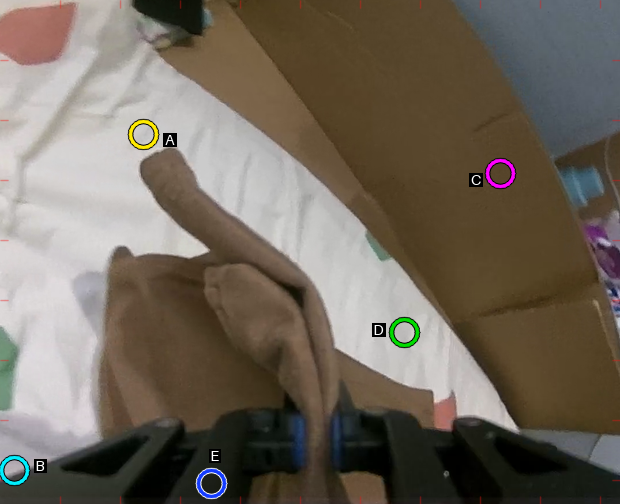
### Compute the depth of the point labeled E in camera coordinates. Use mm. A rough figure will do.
About 66 mm.

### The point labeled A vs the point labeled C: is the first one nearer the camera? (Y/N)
Y.

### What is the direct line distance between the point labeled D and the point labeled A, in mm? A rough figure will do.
About 323 mm.

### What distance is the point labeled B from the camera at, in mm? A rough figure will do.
About 196 mm.

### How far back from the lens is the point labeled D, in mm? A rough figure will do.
About 446 mm.

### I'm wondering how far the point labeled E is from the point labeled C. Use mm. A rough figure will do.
About 402 mm.

